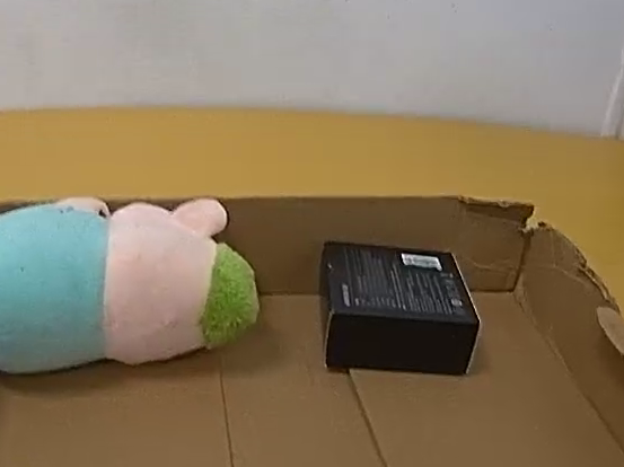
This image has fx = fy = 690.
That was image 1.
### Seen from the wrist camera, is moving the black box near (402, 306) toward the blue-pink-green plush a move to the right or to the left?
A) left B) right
A

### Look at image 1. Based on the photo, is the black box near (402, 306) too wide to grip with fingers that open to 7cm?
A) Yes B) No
A

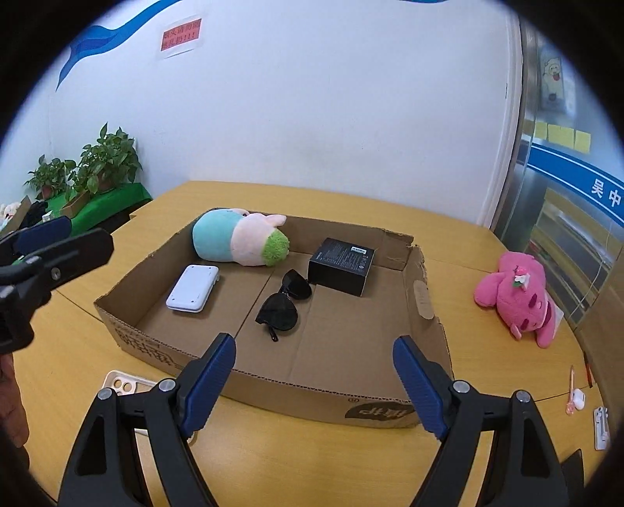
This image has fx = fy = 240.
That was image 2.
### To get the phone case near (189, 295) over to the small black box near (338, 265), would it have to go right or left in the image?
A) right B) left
A

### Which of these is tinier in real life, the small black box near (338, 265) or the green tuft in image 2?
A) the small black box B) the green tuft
B

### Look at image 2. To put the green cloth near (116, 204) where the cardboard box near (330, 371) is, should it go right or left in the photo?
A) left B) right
B

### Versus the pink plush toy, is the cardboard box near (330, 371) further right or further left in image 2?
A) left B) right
A

